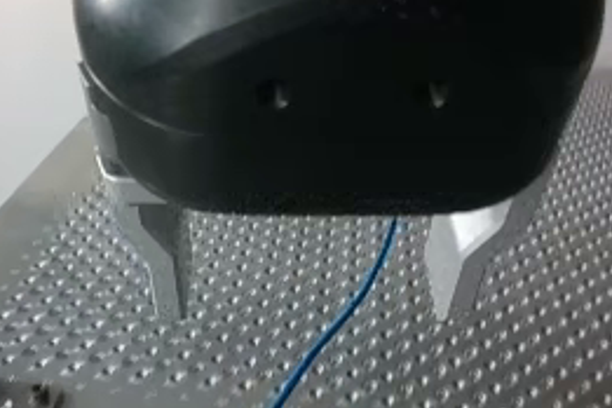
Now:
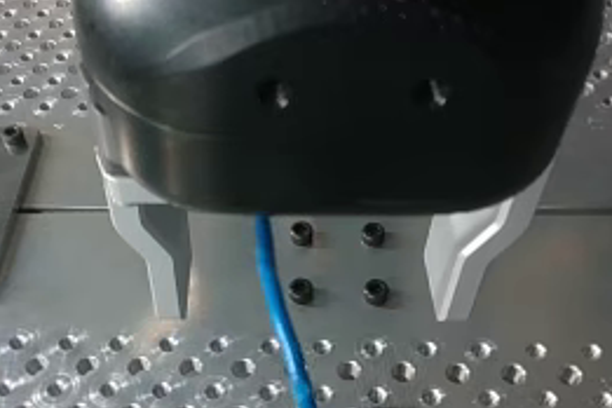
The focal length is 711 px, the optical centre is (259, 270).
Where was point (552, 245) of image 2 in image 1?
out of view
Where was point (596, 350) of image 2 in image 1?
out of view
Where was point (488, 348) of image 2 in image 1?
out of view
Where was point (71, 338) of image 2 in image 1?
out of view
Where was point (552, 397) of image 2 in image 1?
out of view
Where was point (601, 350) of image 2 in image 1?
out of view
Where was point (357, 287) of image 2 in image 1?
out of view
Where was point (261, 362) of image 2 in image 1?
out of view
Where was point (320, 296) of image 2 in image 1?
out of view
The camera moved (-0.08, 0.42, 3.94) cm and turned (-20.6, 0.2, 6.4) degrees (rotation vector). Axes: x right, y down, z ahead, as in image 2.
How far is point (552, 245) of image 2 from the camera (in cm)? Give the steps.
Same point in image 1: out of view, so can't triangulate
Depth ≈ 29.8 cm
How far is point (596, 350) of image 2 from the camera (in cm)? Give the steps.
Same point in image 1: out of view, so can't triangulate
Depth ≈ 26.8 cm
